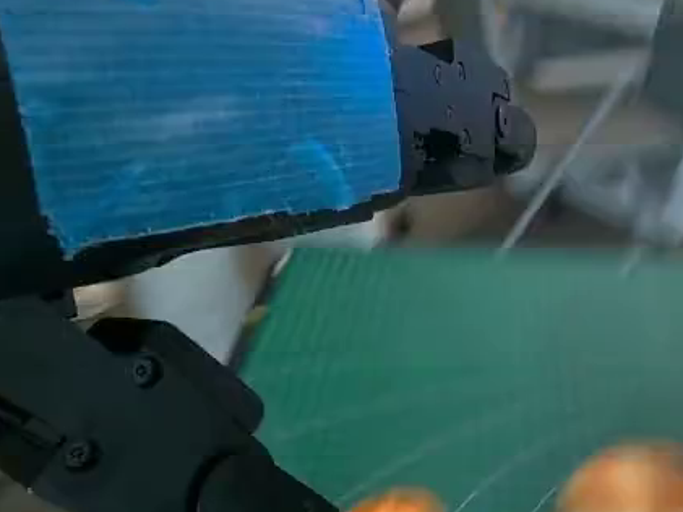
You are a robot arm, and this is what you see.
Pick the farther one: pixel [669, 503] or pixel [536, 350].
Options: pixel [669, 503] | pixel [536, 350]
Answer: pixel [536, 350]
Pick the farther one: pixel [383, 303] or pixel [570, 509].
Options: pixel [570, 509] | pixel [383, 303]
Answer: pixel [383, 303]
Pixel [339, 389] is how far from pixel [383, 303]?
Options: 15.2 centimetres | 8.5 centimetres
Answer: 8.5 centimetres
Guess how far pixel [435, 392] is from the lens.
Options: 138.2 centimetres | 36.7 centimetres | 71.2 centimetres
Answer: 36.7 centimetres
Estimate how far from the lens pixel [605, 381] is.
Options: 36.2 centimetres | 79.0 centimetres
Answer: 36.2 centimetres
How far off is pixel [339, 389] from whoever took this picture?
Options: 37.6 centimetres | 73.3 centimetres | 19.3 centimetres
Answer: 37.6 centimetres
